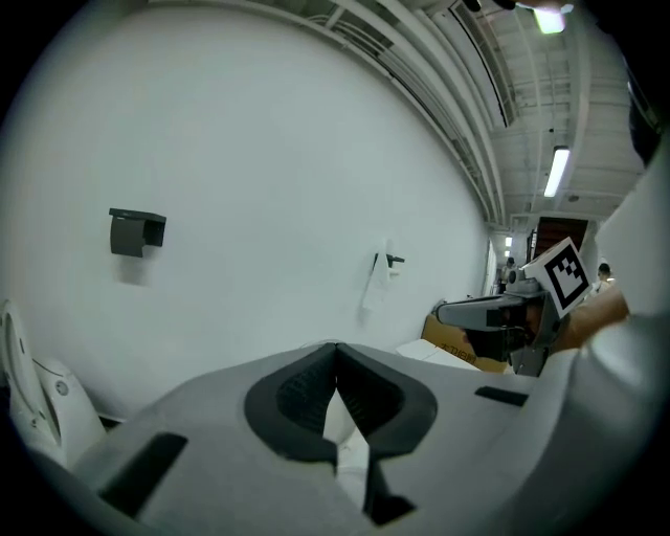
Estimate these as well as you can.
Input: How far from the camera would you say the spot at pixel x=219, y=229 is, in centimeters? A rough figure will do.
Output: 48
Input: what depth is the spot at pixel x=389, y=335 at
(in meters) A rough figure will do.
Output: 1.11
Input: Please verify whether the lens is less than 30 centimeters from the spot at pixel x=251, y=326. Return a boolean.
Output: false
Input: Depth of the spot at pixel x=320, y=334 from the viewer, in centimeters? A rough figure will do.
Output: 77
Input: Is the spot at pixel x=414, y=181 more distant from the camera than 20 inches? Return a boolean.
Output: true
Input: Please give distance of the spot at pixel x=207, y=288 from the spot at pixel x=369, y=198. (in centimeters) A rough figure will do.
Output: 86
